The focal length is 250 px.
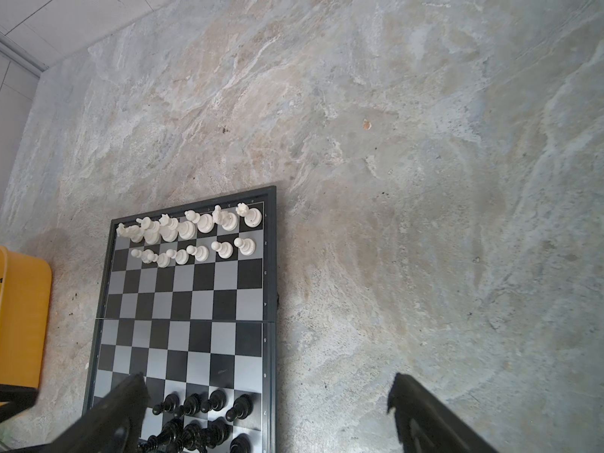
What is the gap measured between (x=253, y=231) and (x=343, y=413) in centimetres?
16.9

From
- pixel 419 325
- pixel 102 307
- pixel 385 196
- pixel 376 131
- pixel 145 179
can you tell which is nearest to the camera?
pixel 419 325

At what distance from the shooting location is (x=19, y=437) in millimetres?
301

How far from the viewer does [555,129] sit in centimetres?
22.6

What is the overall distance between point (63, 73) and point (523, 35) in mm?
804

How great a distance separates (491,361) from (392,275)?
8.2 centimetres

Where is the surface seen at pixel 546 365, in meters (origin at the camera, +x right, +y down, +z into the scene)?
(0.159, 0.086, 0.187)

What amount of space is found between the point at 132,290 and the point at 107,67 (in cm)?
45.7

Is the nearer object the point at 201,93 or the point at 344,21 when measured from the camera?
the point at 344,21

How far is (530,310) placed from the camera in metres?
0.198

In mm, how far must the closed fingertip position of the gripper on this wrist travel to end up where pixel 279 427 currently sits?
169

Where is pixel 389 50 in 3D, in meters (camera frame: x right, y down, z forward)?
(0.086, -0.167, 0.288)

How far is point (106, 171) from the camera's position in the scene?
0.393 metres

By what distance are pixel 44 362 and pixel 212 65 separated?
49.1 cm

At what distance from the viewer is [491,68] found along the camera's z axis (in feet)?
0.829

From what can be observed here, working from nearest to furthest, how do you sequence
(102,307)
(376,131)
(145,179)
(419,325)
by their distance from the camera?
(419,325)
(376,131)
(102,307)
(145,179)

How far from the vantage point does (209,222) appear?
0.868 ft

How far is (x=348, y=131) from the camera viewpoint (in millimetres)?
277

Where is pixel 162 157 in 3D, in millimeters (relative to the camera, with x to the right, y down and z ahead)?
(-208, -95, 357)

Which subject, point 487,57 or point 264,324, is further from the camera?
point 487,57

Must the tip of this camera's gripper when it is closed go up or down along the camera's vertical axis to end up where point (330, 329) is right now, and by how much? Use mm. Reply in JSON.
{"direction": "down", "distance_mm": 30}

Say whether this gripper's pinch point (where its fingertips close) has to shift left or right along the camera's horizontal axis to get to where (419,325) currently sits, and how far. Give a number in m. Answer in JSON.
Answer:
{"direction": "right", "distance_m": 0.106}

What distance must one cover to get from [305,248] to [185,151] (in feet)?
0.734

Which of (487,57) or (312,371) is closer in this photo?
(312,371)

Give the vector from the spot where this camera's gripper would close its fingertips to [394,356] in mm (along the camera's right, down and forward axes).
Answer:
(87, 42, 120)

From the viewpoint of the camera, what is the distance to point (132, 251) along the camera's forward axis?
11.09 inches

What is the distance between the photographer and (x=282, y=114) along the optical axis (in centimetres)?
30.9
